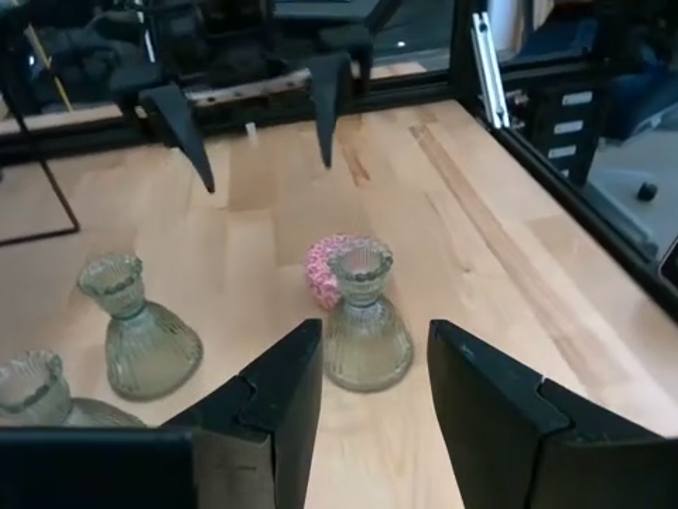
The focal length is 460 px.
The surface at (48, 359) sits 9 in from the camera.
The image puts the surface at (188, 355) at a depth of 13 in.
Comparing the surface at (589, 419) and the surface at (38, 123), the more distant object is the surface at (38, 123).
Seen from the camera, of the surface at (264, 368) and the surface at (578, 195) the further one is the surface at (578, 195).
The direct distance between the surface at (589, 419) and the surface at (48, 359) works out to 10 in.
The camera is separated from the surface at (356, 245) by 11 in.
